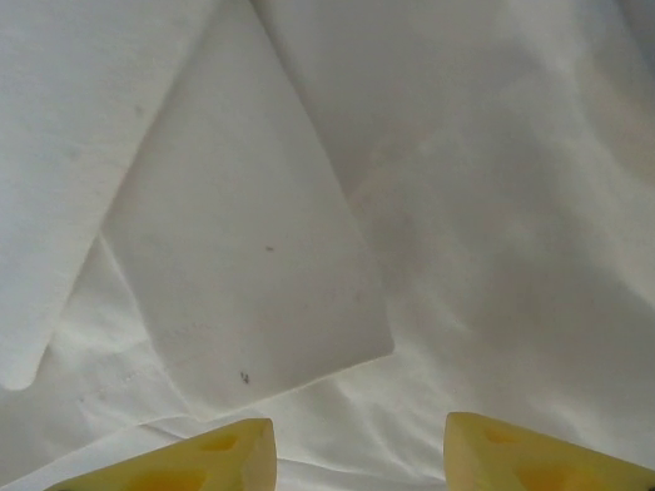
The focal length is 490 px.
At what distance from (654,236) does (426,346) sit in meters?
0.058

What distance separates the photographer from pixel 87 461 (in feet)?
0.631

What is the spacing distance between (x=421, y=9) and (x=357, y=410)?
0.104 meters

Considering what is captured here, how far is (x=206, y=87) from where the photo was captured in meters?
0.110

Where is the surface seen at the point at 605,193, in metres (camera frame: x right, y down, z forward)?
(0.057, -0.011, 0.097)

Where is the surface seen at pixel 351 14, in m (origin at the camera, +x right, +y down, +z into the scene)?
(0.005, -0.049, 0.104)

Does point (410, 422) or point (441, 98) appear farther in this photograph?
point (410, 422)

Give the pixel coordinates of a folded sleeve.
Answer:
(241,266)

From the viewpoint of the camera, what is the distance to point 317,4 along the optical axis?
106 millimetres

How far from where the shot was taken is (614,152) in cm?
9.4

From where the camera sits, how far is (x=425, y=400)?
0.130 meters

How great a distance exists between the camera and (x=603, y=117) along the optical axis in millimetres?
93

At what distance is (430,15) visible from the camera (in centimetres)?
9.8

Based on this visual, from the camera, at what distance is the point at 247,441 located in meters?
0.080

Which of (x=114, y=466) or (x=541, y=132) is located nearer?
(x=114, y=466)

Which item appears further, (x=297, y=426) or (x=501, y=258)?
(x=297, y=426)

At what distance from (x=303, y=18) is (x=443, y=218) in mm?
54
